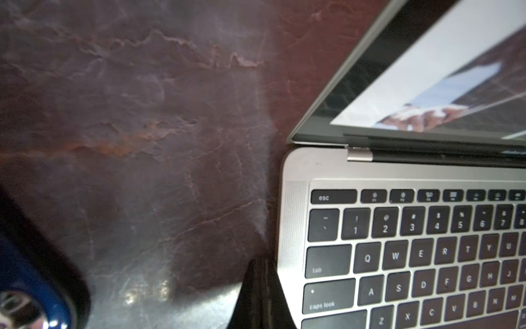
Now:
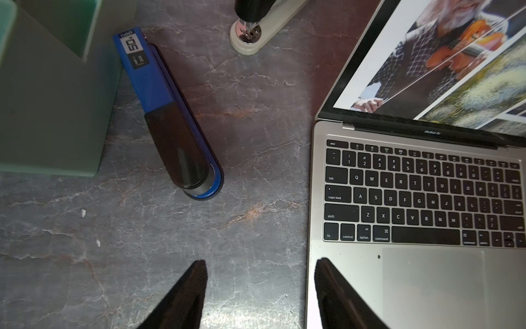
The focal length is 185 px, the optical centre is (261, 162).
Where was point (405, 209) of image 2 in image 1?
[445, 297]
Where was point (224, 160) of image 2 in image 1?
[88, 264]
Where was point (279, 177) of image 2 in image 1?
[223, 279]
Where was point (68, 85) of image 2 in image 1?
out of view
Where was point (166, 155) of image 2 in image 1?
out of view
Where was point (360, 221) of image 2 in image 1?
out of view
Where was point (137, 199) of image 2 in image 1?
out of view
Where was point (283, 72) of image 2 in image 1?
[230, 32]
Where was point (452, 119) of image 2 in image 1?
out of view
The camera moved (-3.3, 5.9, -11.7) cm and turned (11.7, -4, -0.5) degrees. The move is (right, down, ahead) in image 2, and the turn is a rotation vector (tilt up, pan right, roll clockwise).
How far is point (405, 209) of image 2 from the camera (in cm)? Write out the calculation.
Match in image 1: (445, 297)
Lens distortion: small, but non-square pixels can throw off triangulation
Estimated depth: about 21.3 cm
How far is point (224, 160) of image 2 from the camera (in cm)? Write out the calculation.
Match in image 1: (88, 264)
Lens distortion: small, but non-square pixels can throw off triangulation
Estimated depth: about 19.2 cm
